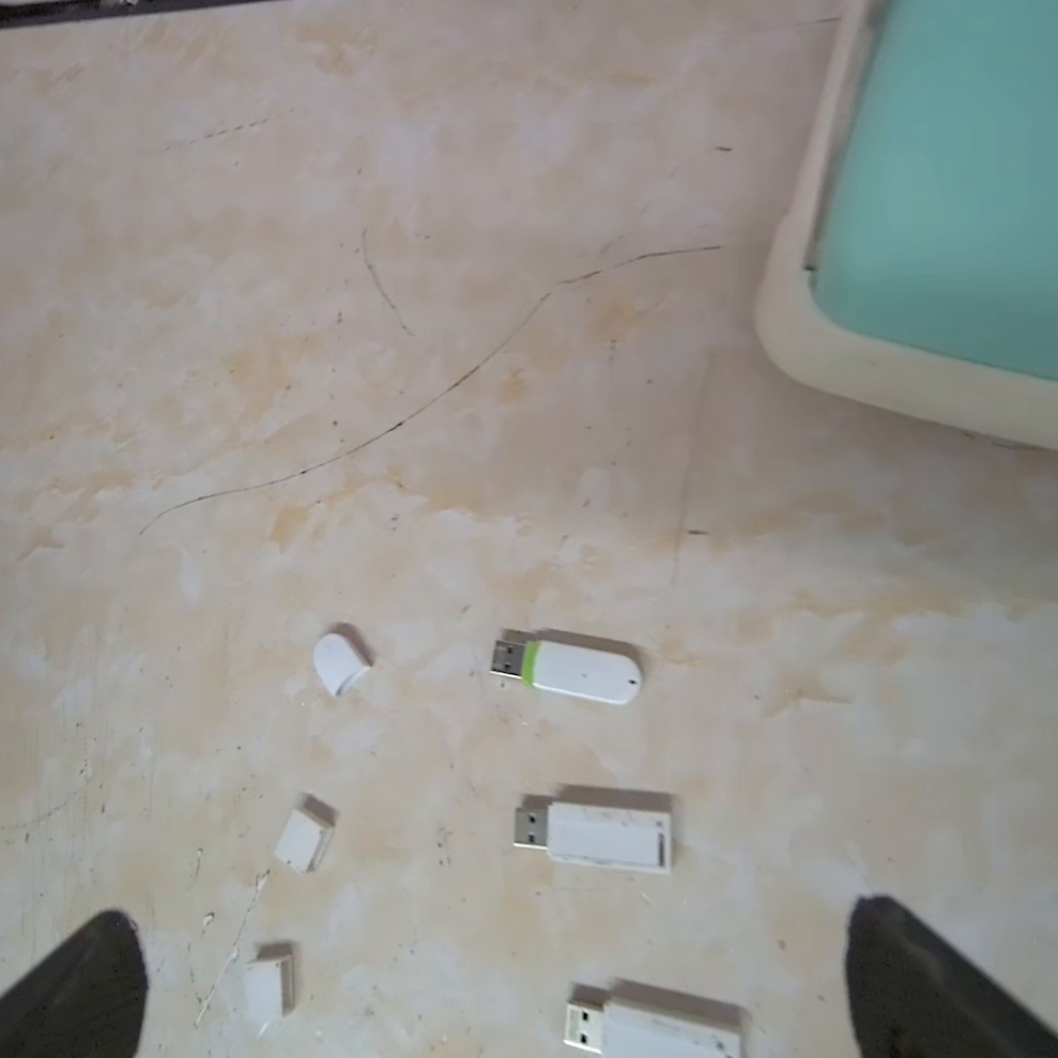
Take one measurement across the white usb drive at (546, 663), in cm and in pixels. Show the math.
Physical size ≈ 5.5 cm
Edge pixels: (493, 652), (640, 683)
Size in pixels = √((640 - 493)² + (683 - 652)²) = 150 px
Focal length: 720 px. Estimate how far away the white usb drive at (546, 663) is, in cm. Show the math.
Distance = focal length × physical size / size in pixels = 720 × 5.5 / 150 = 26.4 cm
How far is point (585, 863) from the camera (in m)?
0.243
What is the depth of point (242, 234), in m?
0.368
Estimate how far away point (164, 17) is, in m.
0.430
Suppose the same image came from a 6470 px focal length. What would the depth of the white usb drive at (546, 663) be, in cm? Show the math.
Distance = focal length × physical size / size in pixels = 6470 × 5.5 / 150 = 237.2 cm
